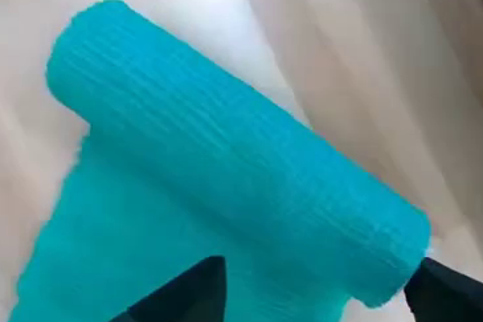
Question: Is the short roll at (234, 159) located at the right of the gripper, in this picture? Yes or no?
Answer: no

